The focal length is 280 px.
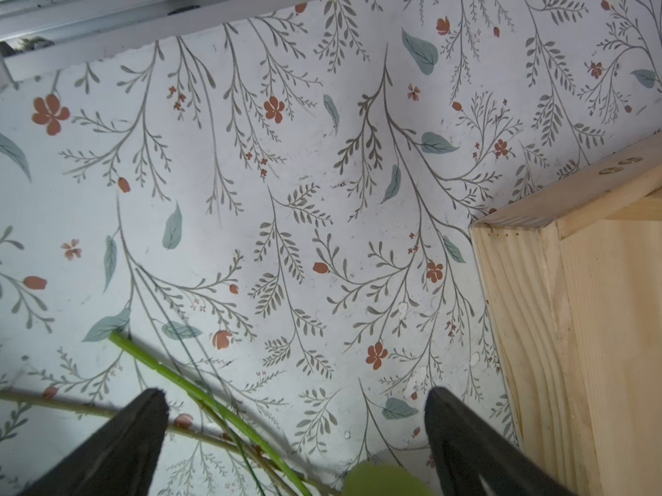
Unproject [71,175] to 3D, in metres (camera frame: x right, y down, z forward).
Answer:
(-0.147, -0.038, 0.142)

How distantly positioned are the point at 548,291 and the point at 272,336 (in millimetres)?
181

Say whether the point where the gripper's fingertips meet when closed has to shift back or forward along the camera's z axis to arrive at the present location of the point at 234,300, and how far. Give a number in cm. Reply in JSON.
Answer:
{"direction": "forward", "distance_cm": 8.4}

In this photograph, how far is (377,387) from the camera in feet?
0.724

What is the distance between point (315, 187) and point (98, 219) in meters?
0.133

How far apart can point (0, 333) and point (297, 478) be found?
206 mm

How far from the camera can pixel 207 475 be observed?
0.184m

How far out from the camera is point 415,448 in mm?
238

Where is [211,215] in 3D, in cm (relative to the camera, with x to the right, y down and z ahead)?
(-7.7, -1.9, 16.9)

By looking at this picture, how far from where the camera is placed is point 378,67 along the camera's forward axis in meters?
0.195

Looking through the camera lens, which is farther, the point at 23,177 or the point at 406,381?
the point at 406,381

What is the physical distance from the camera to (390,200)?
0.208 metres

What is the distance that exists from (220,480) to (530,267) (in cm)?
24.9

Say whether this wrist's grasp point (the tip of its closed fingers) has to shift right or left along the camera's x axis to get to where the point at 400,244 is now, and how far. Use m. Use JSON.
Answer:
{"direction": "right", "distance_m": 0.061}

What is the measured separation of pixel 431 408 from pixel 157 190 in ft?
0.565

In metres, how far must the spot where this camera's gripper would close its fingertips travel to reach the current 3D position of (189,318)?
0.111

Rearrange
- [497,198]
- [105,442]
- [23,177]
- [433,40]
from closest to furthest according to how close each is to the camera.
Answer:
[105,442] → [23,177] → [433,40] → [497,198]

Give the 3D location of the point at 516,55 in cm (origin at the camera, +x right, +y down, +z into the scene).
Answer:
(14.3, -14.1, 23.1)

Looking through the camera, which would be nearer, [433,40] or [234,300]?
[234,300]

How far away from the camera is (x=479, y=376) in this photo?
25.2 cm

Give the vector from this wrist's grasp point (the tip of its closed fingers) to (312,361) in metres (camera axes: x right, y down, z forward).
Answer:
(-0.004, 0.027, 0.106)

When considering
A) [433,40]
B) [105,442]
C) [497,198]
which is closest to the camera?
[105,442]

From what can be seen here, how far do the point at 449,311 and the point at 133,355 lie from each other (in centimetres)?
22.8

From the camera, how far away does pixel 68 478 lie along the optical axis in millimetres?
55

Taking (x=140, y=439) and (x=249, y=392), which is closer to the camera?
(x=140, y=439)

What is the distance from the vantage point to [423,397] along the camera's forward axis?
23.5cm

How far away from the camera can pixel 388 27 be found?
0.194m
